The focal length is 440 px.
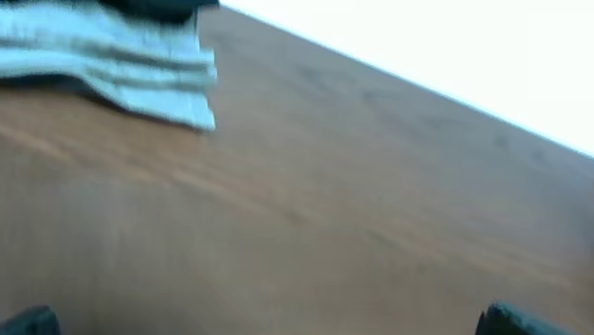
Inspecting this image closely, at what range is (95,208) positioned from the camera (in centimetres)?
27.3

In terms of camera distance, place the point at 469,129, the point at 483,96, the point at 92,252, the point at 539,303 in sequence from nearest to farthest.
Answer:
the point at 92,252 < the point at 539,303 < the point at 469,129 < the point at 483,96

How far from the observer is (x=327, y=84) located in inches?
21.42

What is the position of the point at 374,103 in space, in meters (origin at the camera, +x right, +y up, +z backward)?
(0.098, 0.081, -0.568)

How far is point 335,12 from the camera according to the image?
59.4cm

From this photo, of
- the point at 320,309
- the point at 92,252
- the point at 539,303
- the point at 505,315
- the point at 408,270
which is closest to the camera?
the point at 505,315

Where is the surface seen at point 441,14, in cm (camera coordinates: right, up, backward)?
(19.4, 20.8, -60.9)

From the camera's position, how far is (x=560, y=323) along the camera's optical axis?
0.423 metres

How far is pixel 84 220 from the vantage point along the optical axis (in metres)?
0.263

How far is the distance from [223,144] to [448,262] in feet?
0.753

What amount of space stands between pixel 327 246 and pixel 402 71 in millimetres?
397

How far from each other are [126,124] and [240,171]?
98mm

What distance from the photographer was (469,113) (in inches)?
27.55

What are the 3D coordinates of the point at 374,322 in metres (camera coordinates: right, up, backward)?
(0.055, -0.111, -0.318)

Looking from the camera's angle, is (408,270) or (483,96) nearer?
(408,270)

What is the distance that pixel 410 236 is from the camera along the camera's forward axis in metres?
0.408

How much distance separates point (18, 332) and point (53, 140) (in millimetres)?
253

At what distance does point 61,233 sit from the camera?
0.250 meters

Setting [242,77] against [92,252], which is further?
[242,77]

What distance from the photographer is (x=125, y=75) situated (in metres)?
0.318

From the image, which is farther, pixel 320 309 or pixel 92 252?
pixel 320 309

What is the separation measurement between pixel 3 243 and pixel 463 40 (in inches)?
23.97

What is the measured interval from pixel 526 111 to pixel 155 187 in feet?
2.117
